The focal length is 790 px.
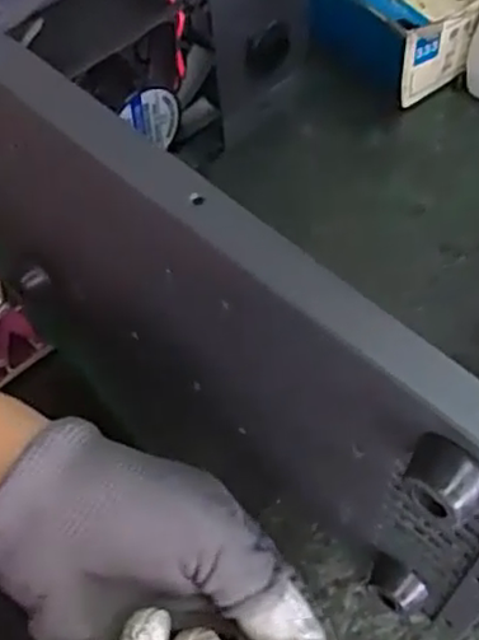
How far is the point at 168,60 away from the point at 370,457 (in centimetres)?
19.6

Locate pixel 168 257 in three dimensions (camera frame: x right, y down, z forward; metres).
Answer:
(-0.022, -0.020, 0.263)

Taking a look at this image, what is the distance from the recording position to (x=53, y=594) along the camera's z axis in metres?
0.27

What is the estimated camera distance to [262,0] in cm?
43.3

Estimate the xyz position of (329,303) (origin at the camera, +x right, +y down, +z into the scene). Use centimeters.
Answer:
(2.5, -0.4, 21.4)

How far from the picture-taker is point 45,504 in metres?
0.27

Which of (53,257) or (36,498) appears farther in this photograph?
(53,257)

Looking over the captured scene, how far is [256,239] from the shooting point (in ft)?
0.74

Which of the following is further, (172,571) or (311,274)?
(172,571)

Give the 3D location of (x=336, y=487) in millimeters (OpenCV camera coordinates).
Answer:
(36, 62, 285)

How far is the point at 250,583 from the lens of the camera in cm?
26.1

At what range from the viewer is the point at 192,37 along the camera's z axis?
34.7cm

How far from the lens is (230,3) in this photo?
0.42 metres

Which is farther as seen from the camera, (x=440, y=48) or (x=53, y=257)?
(x=440, y=48)

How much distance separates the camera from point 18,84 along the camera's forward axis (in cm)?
26.3

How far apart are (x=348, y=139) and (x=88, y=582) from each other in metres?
0.29

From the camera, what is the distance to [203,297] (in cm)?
26.0

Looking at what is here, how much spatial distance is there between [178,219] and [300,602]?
135 millimetres

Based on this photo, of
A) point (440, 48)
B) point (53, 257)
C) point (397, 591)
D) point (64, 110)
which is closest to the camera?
point (64, 110)

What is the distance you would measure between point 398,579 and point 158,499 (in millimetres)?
98

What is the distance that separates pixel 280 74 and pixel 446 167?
0.11m

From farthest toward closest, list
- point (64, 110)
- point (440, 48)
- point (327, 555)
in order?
1. point (440, 48)
2. point (327, 555)
3. point (64, 110)

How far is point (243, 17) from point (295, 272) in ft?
0.85
